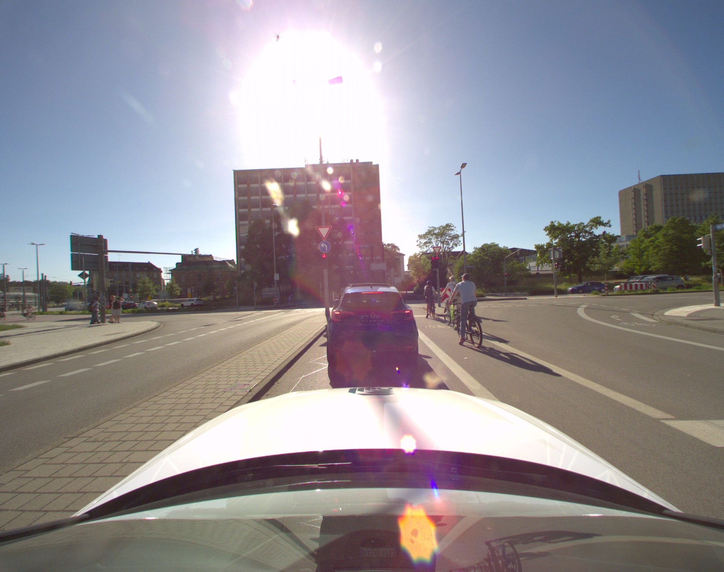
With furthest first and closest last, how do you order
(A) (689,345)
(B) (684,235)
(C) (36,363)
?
(B) (684,235)
(C) (36,363)
(A) (689,345)

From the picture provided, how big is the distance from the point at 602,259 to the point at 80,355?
4872 centimetres

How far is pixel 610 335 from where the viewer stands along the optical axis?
7727mm

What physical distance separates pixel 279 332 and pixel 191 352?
2417 millimetres

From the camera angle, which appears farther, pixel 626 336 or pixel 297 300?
pixel 297 300

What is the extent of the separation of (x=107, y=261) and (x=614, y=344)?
28.6 m

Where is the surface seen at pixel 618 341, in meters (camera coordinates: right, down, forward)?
(6.34, 1.44, 6.83)

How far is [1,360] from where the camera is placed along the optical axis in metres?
7.28

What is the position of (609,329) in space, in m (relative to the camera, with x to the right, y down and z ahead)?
(7.67, 1.41, 8.58)

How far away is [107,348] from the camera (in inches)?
337

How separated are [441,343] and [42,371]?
363 inches

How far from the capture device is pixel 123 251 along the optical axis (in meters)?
20.6

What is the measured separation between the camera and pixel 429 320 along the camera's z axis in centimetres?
1170

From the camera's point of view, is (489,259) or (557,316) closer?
(557,316)

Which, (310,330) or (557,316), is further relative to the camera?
(557,316)

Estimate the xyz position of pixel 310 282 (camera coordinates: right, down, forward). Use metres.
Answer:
(-10.74, -0.30, 51.40)

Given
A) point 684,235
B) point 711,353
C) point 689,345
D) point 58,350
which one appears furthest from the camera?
point 684,235

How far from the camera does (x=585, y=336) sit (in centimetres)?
762

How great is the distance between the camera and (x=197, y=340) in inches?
353

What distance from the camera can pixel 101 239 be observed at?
63.1 feet

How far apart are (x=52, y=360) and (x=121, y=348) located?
54.1 inches

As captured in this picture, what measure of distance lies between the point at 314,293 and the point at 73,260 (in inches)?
1579

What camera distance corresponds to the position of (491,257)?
42313 mm
